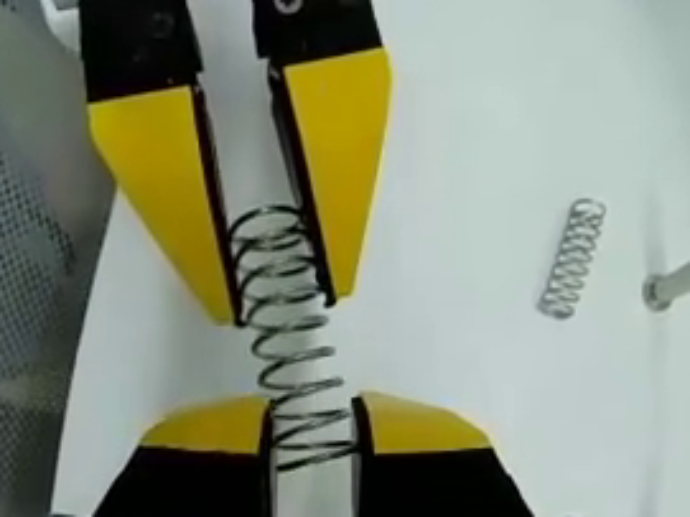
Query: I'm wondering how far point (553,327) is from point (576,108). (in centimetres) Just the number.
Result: 11.1
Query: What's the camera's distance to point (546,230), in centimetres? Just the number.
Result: 22.3
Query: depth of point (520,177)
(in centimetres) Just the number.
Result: 23.0
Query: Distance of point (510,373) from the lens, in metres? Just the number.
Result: 0.203
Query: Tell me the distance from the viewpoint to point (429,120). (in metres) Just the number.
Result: 0.236
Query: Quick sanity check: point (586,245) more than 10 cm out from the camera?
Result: yes
